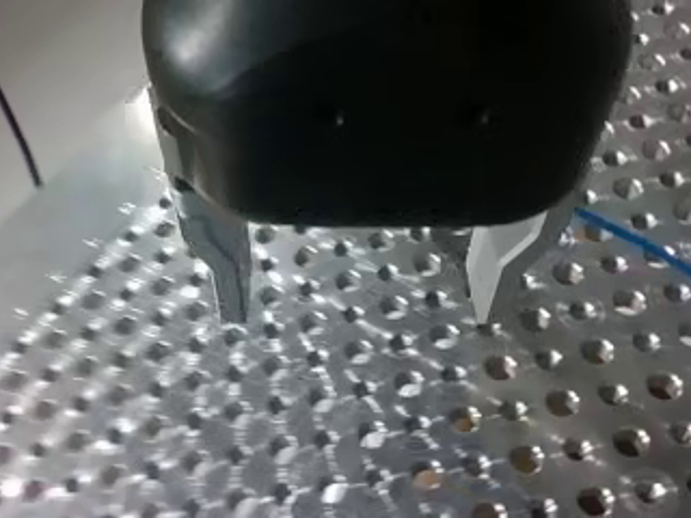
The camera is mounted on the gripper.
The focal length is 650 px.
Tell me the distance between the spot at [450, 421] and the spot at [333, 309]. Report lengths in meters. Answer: Around 0.056 meters
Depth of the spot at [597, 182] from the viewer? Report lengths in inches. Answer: Around 9.1 inches
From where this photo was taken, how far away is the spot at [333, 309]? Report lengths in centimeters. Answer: Around 22.6 centimeters
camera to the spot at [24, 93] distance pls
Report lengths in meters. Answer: Around 1.516 meters
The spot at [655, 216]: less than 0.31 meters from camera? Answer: Yes
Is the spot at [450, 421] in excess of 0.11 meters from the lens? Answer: Yes
